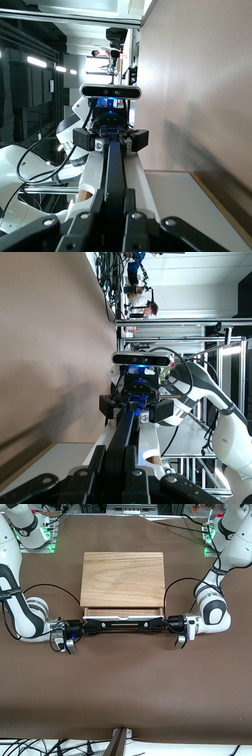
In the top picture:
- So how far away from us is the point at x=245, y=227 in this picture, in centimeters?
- 24.2cm
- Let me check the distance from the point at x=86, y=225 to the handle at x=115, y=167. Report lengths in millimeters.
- 74mm
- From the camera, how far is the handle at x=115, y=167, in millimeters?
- 179mm
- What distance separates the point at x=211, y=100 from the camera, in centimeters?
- 34.4cm
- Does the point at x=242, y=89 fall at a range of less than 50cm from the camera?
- yep
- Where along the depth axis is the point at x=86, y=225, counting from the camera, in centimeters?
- 10.8cm
